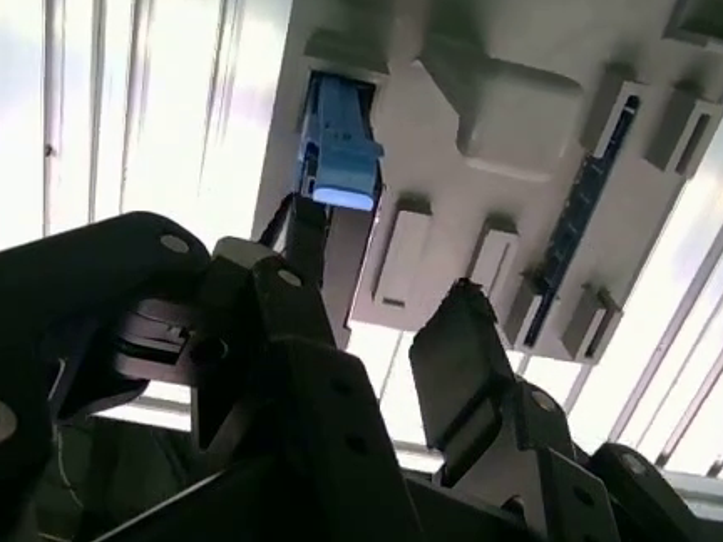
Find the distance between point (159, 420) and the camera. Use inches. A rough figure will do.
About 16 inches.
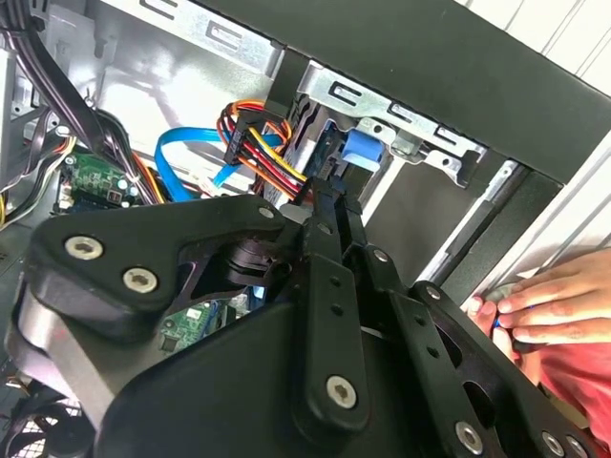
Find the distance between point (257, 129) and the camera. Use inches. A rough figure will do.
About 6 inches.
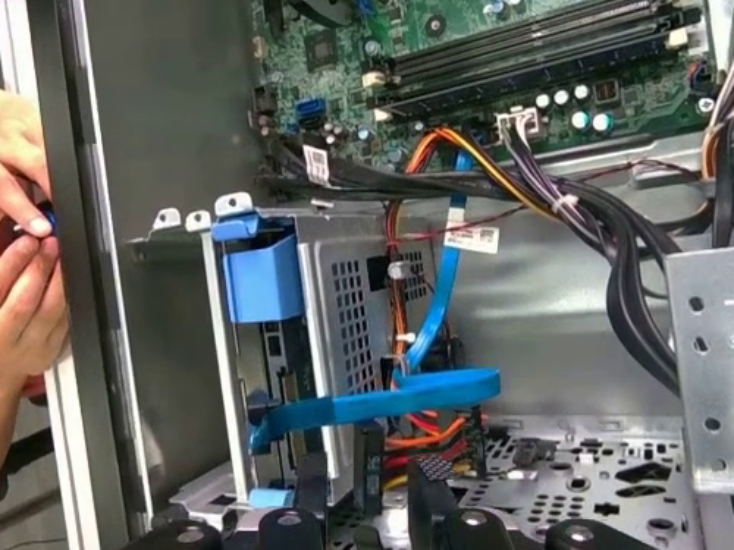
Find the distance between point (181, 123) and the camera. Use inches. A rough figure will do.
About 11 inches.
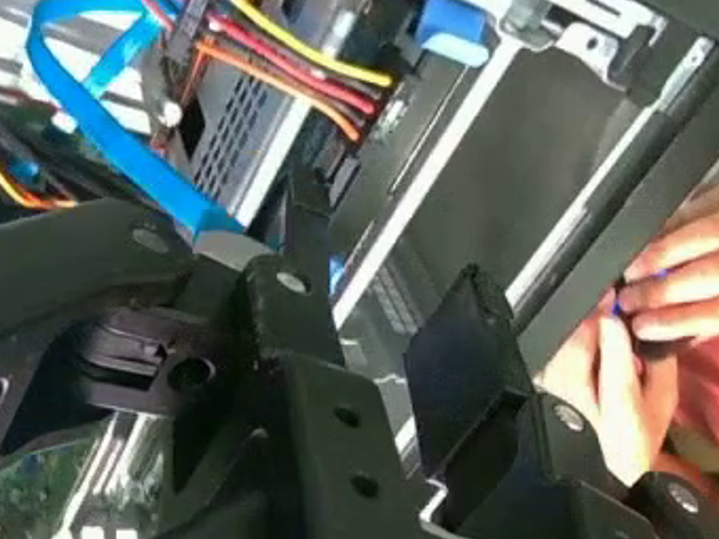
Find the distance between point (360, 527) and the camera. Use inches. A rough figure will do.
About 3 inches.
